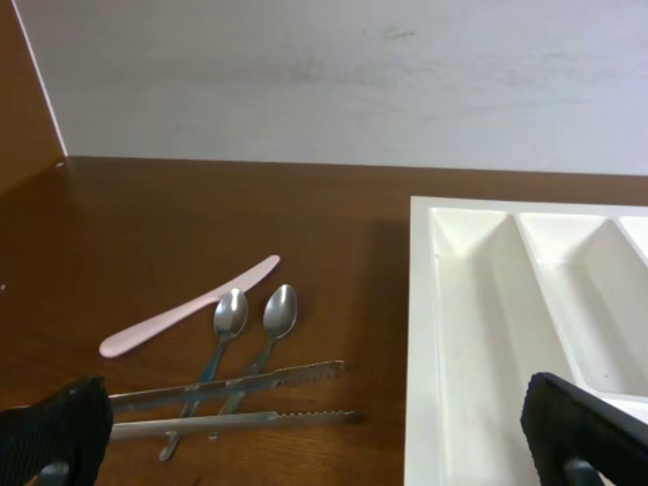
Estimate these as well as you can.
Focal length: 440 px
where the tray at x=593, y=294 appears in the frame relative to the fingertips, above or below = above
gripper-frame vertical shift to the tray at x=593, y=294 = down by 0.132 m
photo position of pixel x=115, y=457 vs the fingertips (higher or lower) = lower
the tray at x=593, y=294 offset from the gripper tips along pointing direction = 0.248 m
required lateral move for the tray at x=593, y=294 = right
